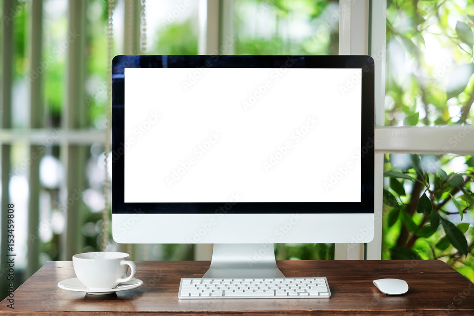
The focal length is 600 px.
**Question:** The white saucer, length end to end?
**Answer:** It's about 15.6 centimeters long.

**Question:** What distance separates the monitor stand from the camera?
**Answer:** 123.3 centimeters, roughly.

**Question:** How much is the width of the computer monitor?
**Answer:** Probably around 52.9 centimeters.

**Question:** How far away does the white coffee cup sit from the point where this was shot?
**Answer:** Close to 108.8 centimeters.

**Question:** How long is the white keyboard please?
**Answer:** My estimate is 27.7 centimeters.

